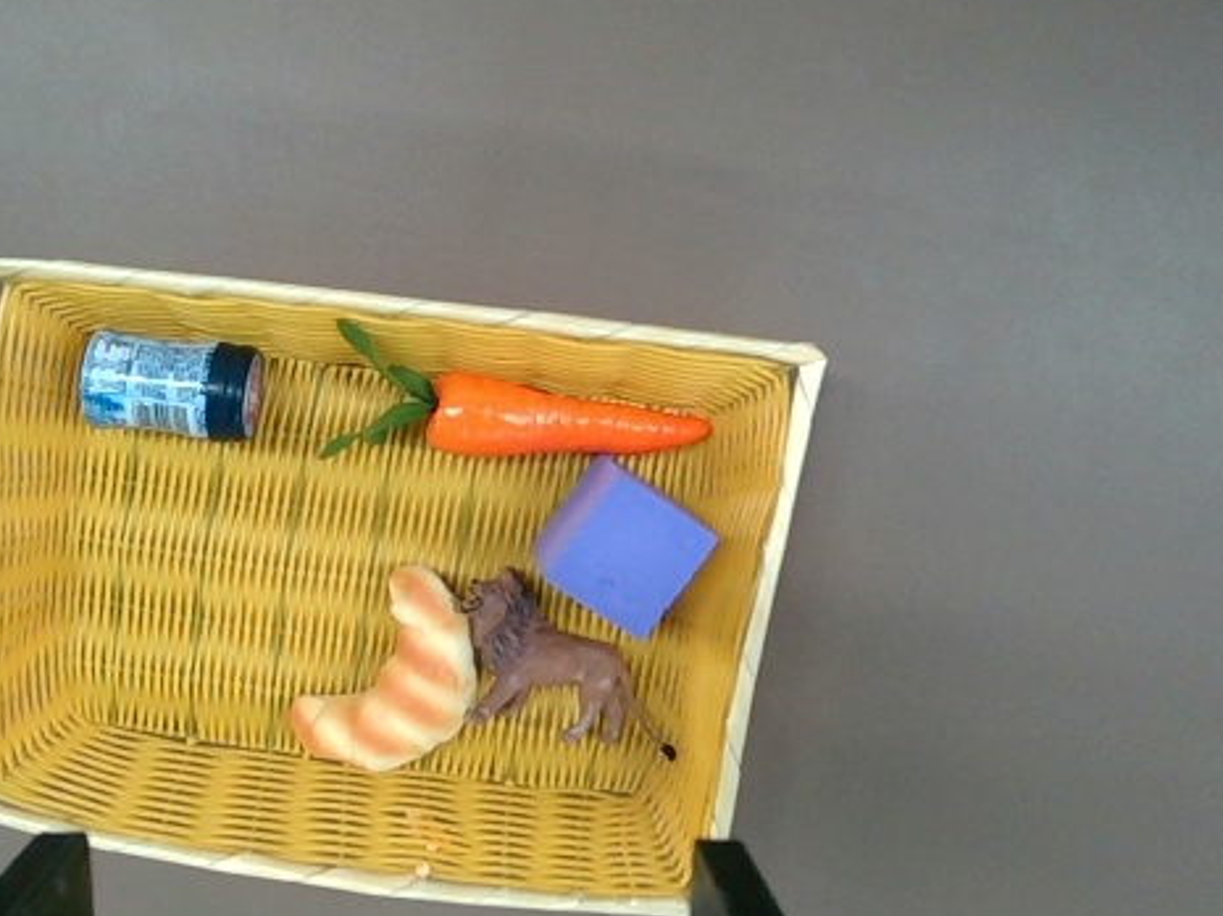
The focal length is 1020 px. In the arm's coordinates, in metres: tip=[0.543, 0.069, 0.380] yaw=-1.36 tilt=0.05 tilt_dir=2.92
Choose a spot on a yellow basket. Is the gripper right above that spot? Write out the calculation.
Yellow basket: at (167, 585)
Spot straight below the gripper: (457, 487)
Offset right in the picture: about -0.157 m
Offset up in the picture: about -0.051 m
Picture right, in the arm's axes = (cos(yaw), sin(yaw)) = (cos(-1.36), sin(-1.36)) = (0.209, -0.978)
Picture up, in the arm's axes = (-sin(yaw), cos(yaw)) = (0.978, 0.209)
Move = offset right * picture right + offset up * picture up = -0.157 * (0.209, -0.978) + (-0.051) * (0.978, 0.209) = (-0.083, 0.143) m
Target = tip + move = (0.543, 0.069) + (-0.083, 0.143) = (0.460, 0.212) m
Distance to move = sqrt((-0.083)^2 + 0.143^2) = 0.165 m
Lined up (within 0.02 m)? 0.165 >= 0.02, so no
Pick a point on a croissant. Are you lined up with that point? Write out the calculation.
Croissant: at (385, 725)
Spot straight below the gripper: (457, 487)
Offset right in the picture: about -0.038 m
Offset up in the picture: about -0.118 m
Picture right, in the arm's axes = (cos(yaw), sin(yaw)) = (cos(-1.36), sin(-1.36)) = (0.209, -0.978)
Picture up, in the arm's axes = (-sin(yaw), cos(yaw)) = (0.978, 0.209)
Move = offset right * picture right + offset up * picture up = -0.038 * (0.209, -0.978) + (-0.118) * (0.978, 0.209) = (-0.123, 0.013) m
Target = tip + move = (0.543, 0.069) + (-0.123, 0.013) = (0.420, 0.082) m
Distance to move = sqrt((-0.123)^2 + 0.013^2) = 0.124 m
Lined up (within 0.02 m)? 0.124 >= 0.02, so no
